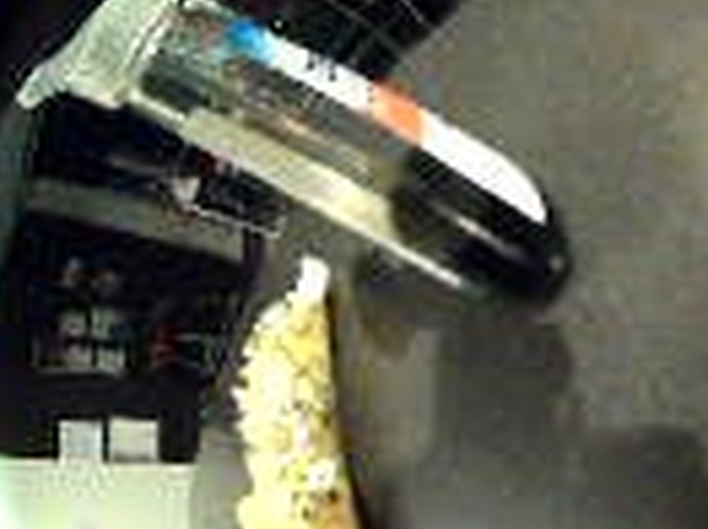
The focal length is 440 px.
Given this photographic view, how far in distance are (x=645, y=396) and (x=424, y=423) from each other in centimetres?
13.0

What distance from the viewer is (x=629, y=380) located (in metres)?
0.133

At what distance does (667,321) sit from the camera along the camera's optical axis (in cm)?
12.7

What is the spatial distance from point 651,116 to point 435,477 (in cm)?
20.8

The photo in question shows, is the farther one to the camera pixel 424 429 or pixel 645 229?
pixel 424 429

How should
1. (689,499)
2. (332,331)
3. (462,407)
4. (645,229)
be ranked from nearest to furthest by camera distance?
(689,499)
(645,229)
(462,407)
(332,331)

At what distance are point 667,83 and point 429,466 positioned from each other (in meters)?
0.226

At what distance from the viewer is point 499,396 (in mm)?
188

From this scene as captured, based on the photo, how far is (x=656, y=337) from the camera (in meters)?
0.129

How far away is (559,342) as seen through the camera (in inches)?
6.57

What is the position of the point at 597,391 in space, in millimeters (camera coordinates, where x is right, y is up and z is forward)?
(90, -48, 145)

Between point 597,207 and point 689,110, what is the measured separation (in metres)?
0.060

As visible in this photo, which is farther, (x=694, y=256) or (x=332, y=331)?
(x=332, y=331)

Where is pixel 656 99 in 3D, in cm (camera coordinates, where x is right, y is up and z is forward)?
(12.1, 8.2, 16.0)

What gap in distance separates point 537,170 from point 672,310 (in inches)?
4.16

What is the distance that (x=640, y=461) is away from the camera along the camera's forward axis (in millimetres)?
119

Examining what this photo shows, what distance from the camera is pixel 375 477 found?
26.2 centimetres

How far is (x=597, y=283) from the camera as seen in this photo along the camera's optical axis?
0.522 ft

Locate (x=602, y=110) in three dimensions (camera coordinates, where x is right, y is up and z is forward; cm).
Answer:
(10.7, 8.0, 18.5)

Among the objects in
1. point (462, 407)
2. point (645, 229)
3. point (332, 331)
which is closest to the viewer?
point (645, 229)

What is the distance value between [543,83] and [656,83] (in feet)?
0.243

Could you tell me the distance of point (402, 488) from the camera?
0.236 m

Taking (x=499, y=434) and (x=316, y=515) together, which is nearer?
(x=499, y=434)
